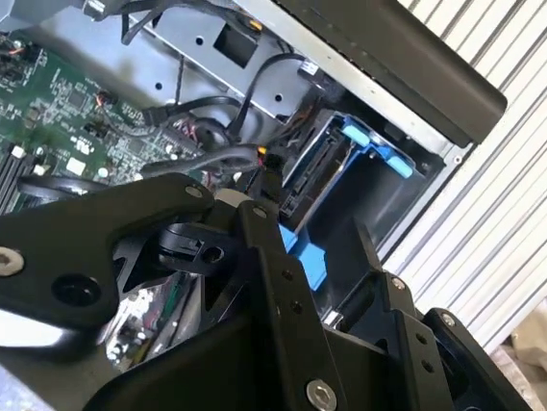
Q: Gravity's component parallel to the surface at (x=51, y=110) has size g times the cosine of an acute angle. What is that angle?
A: 87°
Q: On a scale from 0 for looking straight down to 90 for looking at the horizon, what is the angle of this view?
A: 17°
